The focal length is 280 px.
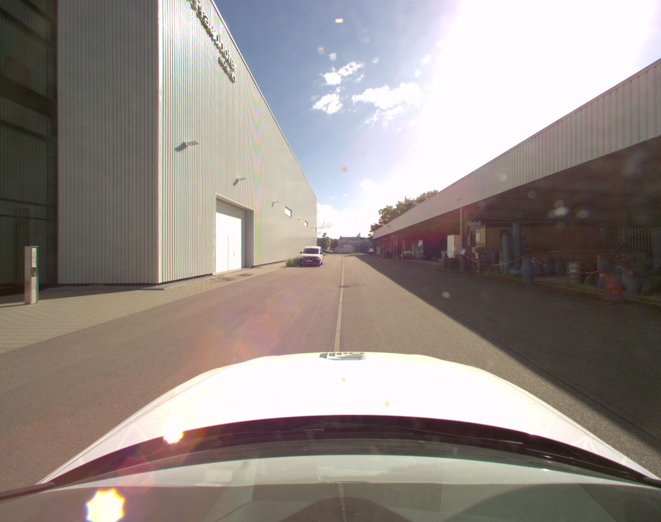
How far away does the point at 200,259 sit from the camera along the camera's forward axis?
13.7 m

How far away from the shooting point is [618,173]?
13468mm

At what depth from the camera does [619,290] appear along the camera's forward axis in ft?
26.2

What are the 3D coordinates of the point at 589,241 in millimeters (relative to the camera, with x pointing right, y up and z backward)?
(16869, 1254, -17508)

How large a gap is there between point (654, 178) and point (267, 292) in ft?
65.3

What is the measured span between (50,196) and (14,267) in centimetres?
306

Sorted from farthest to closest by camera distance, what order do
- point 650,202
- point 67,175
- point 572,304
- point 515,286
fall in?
1. point 650,202
2. point 67,175
3. point 515,286
4. point 572,304

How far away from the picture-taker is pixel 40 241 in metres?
10.6

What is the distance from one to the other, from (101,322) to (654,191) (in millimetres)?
26718

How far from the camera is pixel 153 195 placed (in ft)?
34.2

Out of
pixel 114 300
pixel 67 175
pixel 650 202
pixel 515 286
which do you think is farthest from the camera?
pixel 650 202

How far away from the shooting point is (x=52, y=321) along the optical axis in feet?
19.1

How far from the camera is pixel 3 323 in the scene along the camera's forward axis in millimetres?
5664

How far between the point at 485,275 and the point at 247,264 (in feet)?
53.1

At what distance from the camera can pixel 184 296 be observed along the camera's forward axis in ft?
28.9

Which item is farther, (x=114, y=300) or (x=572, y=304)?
(x=114, y=300)

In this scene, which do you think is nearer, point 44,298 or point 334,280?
point 44,298

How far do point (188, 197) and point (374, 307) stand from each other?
9899 mm

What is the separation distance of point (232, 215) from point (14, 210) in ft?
32.4

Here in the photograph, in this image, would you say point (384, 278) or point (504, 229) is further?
point (504, 229)

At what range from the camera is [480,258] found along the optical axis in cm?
1503

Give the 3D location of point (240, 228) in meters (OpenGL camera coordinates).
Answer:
(-6.55, 2.38, -20.50)

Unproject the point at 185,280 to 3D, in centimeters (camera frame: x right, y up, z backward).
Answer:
(-638, -84, -1252)
